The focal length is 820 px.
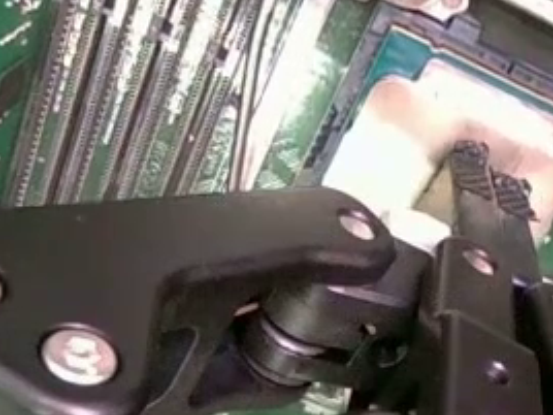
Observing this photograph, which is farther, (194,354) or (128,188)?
(128,188)

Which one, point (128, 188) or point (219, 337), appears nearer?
point (219, 337)

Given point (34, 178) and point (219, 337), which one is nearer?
point (219, 337)

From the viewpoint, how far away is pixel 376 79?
0.478 feet

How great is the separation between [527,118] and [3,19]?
0.284 ft

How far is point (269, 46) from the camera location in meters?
0.151

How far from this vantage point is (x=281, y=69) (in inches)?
6.01

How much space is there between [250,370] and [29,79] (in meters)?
0.074

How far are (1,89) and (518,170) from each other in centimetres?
9.0

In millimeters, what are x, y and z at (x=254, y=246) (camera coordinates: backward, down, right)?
(-98, 5, -2)

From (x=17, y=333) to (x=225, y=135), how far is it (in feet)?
0.303

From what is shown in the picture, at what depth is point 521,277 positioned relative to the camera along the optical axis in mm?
121

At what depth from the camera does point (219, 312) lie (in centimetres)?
10.0

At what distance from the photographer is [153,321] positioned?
0.266ft

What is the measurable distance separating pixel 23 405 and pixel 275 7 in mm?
97

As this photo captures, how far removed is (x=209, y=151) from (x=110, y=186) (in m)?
0.021

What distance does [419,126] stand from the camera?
0.147 meters

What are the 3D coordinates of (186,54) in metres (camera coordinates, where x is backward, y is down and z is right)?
(-0.153, -0.027, -0.015)

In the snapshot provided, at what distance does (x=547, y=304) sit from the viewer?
0.115 meters

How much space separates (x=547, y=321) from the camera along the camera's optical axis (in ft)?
0.366

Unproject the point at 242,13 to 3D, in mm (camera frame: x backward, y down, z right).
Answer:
(-149, -34, -5)
